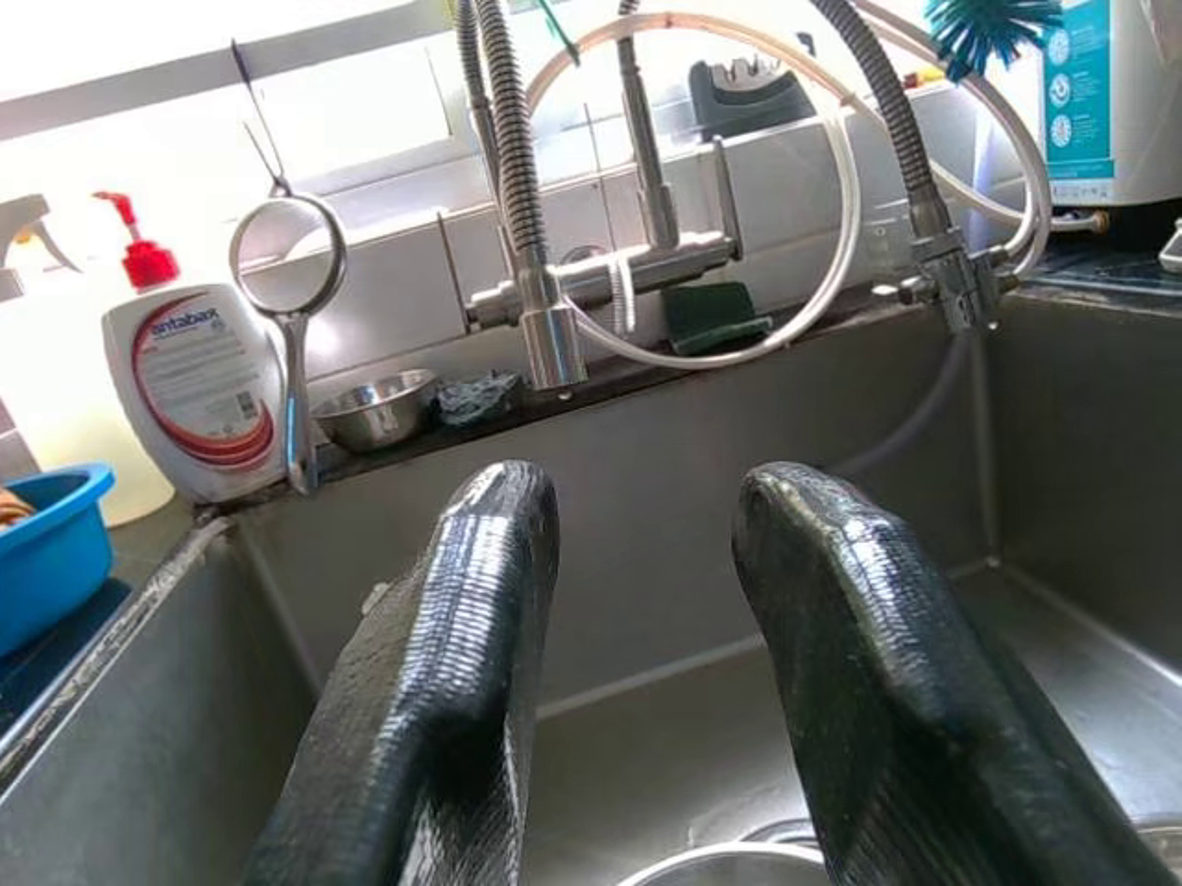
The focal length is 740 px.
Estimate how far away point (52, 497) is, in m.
0.402
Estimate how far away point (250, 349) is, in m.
0.454
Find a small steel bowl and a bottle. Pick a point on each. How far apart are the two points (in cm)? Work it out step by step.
Small steel bowl: pixel (383, 414), depth ≈ 46.4 cm
Bottle: pixel (191, 351), depth ≈ 43.8 cm
Difference across the image ≈ 11.4 cm
Depth difference = 46.4 - 43.8 = 2.6 cm
Distance = sqrt(difference across the image^2 + depth difference^2) = sqrt(11.4^2 + 2.6^2) = 11.7 cm
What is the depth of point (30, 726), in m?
0.263
